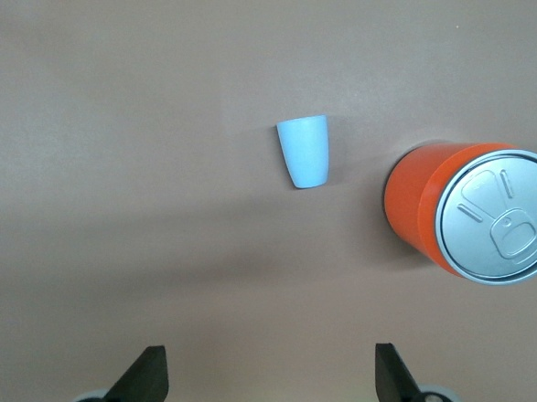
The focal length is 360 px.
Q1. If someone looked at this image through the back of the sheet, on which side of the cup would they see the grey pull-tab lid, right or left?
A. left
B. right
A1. A

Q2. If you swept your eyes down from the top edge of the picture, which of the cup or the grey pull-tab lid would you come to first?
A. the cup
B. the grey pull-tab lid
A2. A

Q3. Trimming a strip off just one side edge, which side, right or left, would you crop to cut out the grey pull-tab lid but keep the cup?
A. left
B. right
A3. B

